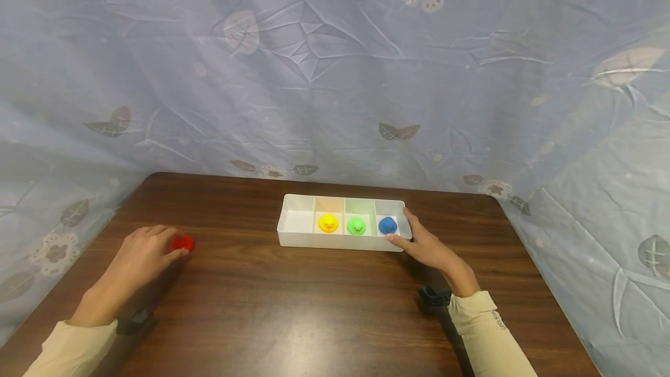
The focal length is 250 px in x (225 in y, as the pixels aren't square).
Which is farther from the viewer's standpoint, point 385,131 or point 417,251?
point 385,131

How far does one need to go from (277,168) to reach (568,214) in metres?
0.667

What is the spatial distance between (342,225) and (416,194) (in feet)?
0.888

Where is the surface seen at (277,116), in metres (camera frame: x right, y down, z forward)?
(-0.121, -0.166, 0.530)

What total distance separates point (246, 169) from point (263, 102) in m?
0.253

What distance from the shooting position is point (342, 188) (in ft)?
2.572

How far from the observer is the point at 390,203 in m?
0.627

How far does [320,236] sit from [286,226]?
0.078 meters

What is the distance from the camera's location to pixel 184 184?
0.705 metres

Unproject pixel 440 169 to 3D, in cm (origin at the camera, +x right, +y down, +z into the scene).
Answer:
(28.0, -5.4, 66.8)

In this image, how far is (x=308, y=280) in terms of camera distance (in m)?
0.519

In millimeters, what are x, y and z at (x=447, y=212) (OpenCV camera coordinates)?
(309, 75, 697)

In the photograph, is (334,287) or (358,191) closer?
(334,287)

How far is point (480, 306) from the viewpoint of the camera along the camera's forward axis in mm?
399

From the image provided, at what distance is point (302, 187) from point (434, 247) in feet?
1.362

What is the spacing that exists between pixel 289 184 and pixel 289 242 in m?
0.247

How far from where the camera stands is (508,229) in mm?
672

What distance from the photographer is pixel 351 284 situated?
520 millimetres

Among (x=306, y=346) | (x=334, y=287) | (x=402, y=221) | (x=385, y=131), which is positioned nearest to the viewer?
(x=306, y=346)

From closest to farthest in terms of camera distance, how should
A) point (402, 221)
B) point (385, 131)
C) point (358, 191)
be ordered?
point (385, 131) < point (402, 221) < point (358, 191)

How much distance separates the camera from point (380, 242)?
0.567 meters

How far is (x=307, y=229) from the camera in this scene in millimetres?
536

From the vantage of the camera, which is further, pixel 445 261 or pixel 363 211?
pixel 363 211
